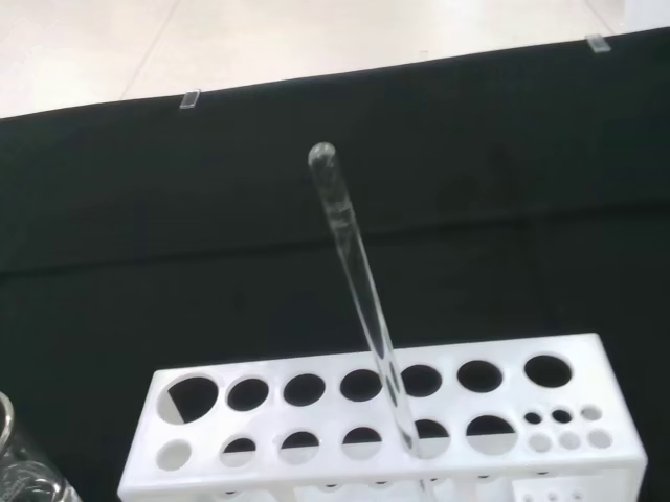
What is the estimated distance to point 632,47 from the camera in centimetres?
73.1

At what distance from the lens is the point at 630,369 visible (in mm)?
397

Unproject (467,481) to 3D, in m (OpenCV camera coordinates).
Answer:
(0.057, 0.101, 0.283)

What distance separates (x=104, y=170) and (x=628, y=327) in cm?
53.8

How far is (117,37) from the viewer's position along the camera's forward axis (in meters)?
3.186

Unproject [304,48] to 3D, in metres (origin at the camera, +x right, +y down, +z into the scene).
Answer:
(-0.145, -0.876, 2.764)

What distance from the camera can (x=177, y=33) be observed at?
122.50 inches

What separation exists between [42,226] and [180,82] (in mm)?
2193

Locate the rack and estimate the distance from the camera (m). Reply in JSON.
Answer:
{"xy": [377, 421], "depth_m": 0.294}

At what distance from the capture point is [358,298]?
214 millimetres

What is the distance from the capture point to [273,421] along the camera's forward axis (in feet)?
0.994

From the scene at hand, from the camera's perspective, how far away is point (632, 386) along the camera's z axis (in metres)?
0.388

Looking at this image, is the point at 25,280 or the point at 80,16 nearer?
the point at 25,280

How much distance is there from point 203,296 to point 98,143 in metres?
0.331

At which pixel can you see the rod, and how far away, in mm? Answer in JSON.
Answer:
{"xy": [360, 288], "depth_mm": 210}

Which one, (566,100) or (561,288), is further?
(566,100)

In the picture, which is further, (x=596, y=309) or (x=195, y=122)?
(x=195, y=122)

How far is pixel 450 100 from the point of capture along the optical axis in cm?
69.9

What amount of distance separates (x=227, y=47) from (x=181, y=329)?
2.626 meters
